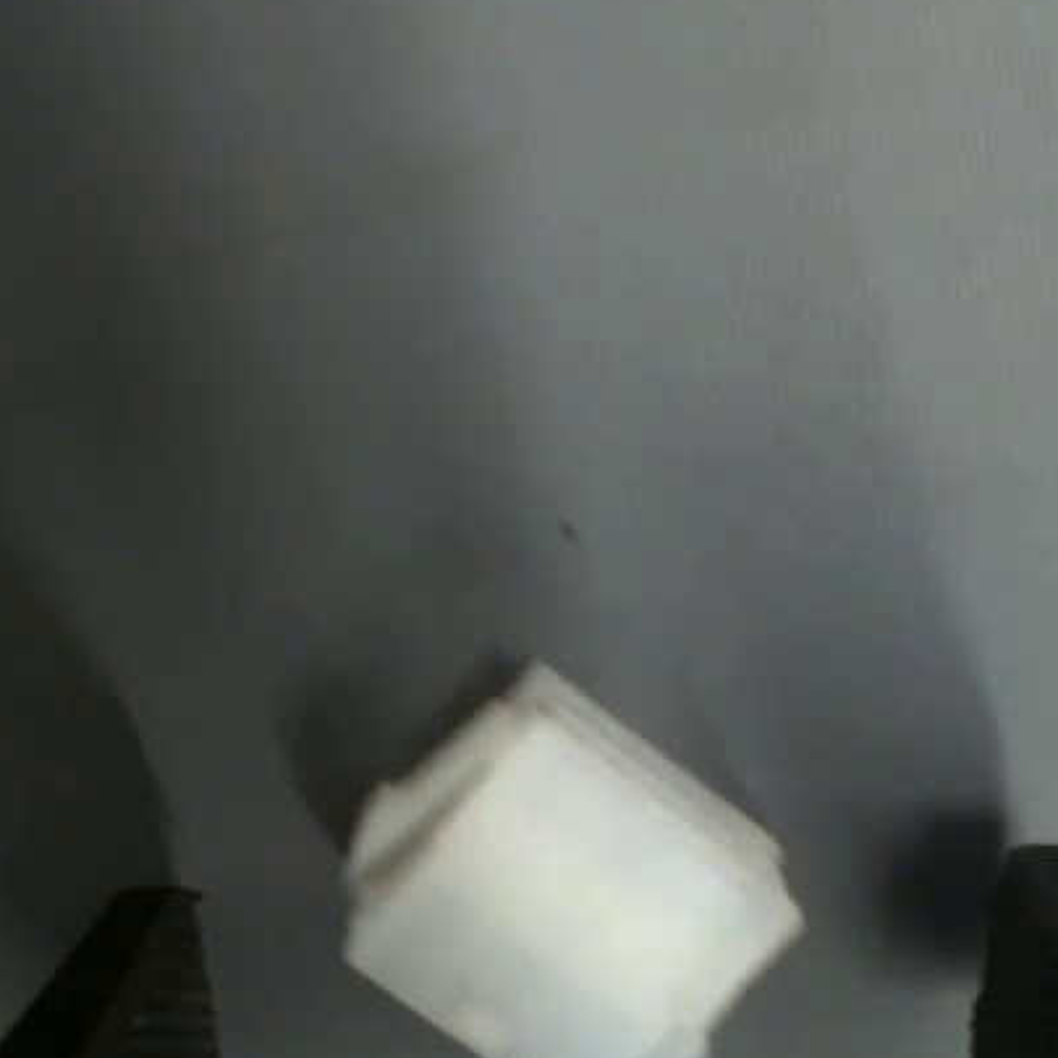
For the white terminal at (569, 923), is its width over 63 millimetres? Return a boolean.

false

